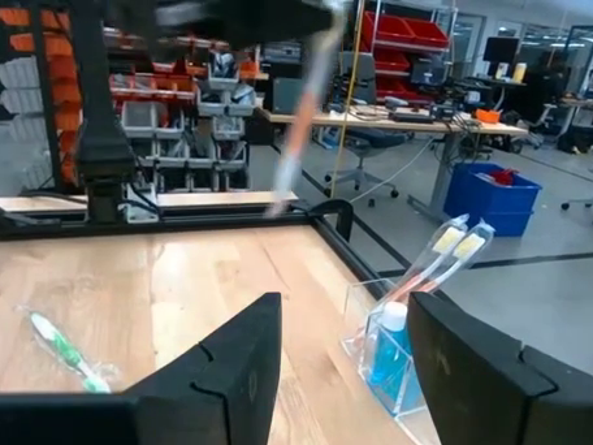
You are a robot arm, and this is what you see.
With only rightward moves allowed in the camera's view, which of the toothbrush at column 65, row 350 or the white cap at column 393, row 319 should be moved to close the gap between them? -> the toothbrush
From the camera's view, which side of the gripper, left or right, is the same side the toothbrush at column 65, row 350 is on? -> left
